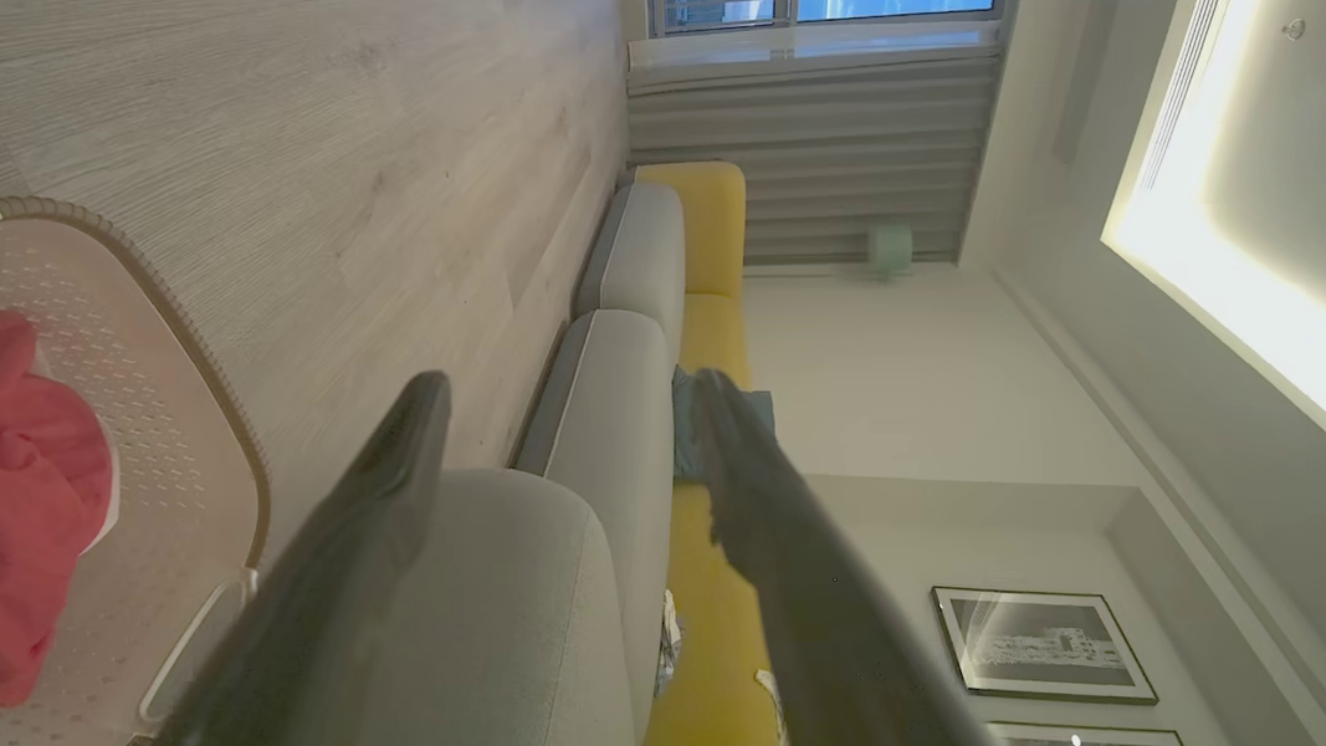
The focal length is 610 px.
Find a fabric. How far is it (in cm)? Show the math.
Pixel: (708, 182)
Endpoints: (690, 163), (690, 292)
Apparent size = 292 - 163 = 129 px
Physical size ≈ 67.4 cm
Distance from the camera = focal length · physical size / apparent size = 610 · 67.4 / 129 = 318.7 cm
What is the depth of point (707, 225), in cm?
314.0
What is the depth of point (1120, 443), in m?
2.380
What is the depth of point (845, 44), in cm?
347.6
